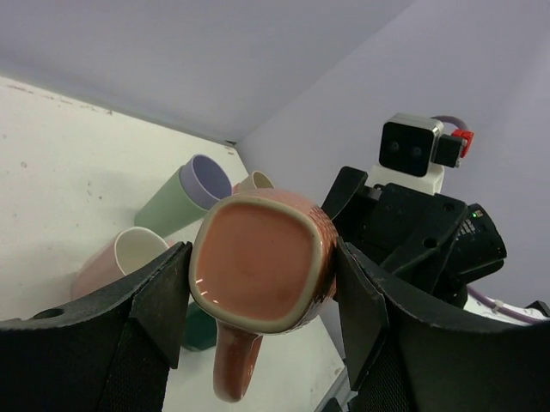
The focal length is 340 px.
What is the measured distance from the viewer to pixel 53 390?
6.5 centimetres

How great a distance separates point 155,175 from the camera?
0.66 meters

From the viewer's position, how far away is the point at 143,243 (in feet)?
1.36

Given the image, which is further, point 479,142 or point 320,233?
point 479,142

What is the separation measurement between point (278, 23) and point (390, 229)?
0.63 metres

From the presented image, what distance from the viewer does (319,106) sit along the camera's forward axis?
3.247ft

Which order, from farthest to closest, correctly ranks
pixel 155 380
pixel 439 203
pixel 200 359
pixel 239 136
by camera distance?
pixel 239 136
pixel 200 359
pixel 439 203
pixel 155 380

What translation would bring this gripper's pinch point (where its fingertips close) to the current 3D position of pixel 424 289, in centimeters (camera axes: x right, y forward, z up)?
(10.1, 6.7, -2.8)

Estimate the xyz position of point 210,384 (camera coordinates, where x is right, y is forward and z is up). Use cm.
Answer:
(-10.6, 50.6, -26.7)

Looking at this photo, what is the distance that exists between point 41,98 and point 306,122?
0.67 metres

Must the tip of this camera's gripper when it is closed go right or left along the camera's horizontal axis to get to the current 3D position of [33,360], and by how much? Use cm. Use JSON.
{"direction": "left", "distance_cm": 3.6}

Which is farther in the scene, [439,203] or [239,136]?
[239,136]

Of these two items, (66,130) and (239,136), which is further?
(239,136)

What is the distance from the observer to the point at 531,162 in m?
0.75

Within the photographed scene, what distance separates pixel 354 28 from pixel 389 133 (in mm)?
714

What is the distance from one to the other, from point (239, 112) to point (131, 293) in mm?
905

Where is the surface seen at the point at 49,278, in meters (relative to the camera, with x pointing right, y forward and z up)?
(-0.278, 0.399, -0.084)

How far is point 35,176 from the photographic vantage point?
454mm

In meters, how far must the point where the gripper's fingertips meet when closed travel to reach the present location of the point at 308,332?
0.73

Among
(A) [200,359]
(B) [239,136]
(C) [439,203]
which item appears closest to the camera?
(C) [439,203]

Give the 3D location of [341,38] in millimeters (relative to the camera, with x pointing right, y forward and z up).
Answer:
(158, 861, 441)

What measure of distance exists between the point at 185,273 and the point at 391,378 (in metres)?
0.09

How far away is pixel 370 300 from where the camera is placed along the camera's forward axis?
9.9 cm

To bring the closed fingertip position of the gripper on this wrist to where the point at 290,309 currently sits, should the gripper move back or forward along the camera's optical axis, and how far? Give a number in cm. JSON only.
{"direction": "back", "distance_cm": 2.7}

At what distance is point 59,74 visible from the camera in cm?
58.3

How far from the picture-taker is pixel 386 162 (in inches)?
10.93

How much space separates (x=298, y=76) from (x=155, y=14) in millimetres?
451
